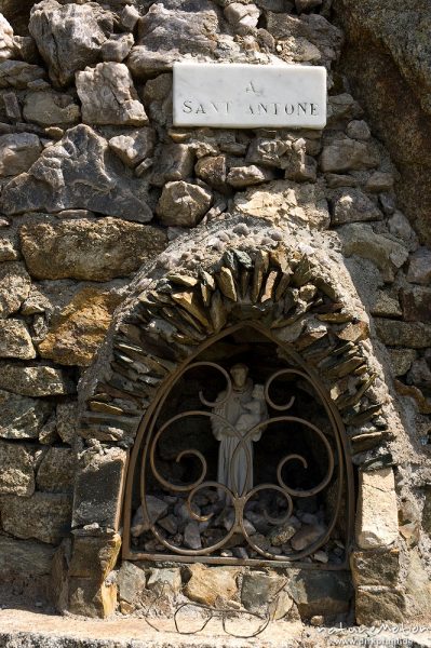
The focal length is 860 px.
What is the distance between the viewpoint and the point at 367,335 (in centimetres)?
380

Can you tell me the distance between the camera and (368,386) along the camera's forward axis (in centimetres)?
369

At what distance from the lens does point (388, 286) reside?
399 cm

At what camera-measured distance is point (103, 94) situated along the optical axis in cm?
398

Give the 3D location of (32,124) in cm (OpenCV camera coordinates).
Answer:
(-85, -93, 401)

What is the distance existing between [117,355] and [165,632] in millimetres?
1152

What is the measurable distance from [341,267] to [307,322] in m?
0.37

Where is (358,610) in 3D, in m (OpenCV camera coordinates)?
(0.59, 1.19, 3.58)

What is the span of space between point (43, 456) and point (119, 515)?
0.43 meters

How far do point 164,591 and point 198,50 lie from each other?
2456 mm

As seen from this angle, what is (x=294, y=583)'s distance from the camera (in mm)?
3725

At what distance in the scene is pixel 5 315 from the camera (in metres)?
3.86

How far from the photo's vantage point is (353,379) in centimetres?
371

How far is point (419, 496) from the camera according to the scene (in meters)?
3.83

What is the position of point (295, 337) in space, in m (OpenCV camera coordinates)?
(0.34, 0.06, 3.70)

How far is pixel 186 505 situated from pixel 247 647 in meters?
0.78

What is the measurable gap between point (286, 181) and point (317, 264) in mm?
472

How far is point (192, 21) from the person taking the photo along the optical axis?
4.05 m
